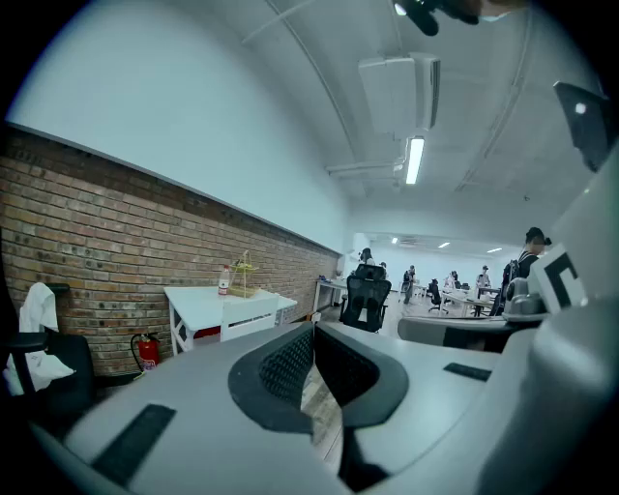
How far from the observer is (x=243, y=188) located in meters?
1.109

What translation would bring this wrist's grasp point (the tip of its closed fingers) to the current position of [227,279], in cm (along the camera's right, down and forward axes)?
(-54.9, 13.8, 75.5)

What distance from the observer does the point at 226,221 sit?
1.152m

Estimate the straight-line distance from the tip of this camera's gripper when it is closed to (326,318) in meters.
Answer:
2.982

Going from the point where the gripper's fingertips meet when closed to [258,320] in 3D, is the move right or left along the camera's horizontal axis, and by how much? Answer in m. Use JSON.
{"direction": "left", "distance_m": 0.303}

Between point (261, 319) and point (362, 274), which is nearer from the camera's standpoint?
point (261, 319)

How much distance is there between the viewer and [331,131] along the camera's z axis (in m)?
1.921

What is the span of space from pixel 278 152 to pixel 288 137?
311mm

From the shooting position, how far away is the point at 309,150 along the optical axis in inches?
74.68

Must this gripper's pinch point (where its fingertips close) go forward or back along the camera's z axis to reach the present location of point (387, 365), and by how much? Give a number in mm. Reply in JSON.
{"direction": "back", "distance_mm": 58}

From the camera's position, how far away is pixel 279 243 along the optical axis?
1.784 metres

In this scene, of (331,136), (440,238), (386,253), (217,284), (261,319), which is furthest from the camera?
(386,253)

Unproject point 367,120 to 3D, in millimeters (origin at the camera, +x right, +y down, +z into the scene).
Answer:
(816, -1913, 1651)

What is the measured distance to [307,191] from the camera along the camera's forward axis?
196.2 cm

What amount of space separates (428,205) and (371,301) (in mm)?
3051

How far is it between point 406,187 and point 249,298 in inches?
164.60

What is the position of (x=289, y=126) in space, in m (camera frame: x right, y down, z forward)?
(-0.262, -1.504, 1.446)

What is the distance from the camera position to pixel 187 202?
83.8 centimetres

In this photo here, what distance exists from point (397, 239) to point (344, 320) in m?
4.495

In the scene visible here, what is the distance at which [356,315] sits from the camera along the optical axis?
164.1 cm

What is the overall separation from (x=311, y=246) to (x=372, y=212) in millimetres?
2125

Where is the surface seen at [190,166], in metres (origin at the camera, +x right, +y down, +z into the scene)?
(-0.787, -0.545, 0.712)

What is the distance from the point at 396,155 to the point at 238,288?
3.140 m

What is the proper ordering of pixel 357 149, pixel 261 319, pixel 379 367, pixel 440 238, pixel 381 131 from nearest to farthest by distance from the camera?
pixel 379 367 < pixel 261 319 < pixel 381 131 < pixel 357 149 < pixel 440 238

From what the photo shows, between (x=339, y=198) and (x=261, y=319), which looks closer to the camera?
(x=261, y=319)

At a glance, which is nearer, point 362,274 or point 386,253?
point 362,274

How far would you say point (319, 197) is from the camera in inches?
90.71
